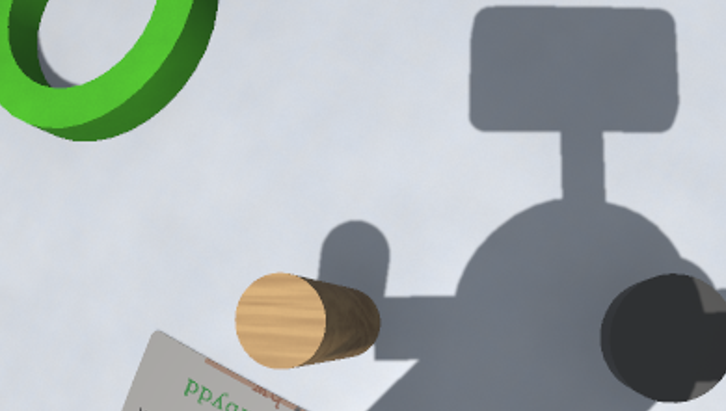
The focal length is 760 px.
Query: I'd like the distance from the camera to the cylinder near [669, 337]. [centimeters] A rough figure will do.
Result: It's 23 centimeters away.
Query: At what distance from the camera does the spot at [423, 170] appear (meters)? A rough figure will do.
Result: Somewhere near 0.28 meters.
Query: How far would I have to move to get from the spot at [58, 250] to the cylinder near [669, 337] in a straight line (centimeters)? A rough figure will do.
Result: About 24 centimeters, straight-line.
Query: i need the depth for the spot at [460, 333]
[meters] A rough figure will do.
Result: 0.27 meters, roughly.
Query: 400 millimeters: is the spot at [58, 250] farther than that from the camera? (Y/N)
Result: N
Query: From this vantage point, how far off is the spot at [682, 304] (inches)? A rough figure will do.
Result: Somewhere near 9 inches.
